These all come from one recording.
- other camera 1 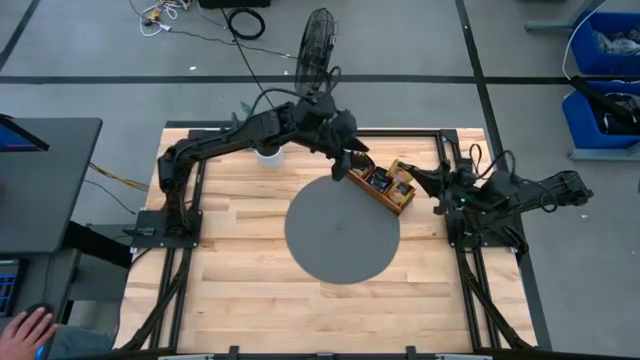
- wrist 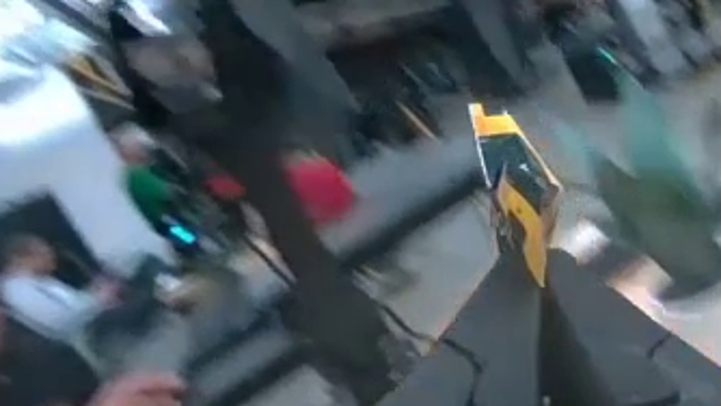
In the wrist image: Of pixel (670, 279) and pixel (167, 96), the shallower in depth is pixel (167, 96).
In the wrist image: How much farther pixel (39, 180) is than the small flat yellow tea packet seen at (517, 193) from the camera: 4168 millimeters.
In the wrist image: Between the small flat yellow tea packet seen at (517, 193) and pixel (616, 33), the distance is 5201 millimeters.
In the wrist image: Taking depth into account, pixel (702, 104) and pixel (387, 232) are 3435 millimeters apart.
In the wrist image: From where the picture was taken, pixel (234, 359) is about 1115 millimeters away.
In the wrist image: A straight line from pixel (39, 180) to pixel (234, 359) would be 3583 millimeters long.
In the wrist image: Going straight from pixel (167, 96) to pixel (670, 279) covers 449 millimeters.
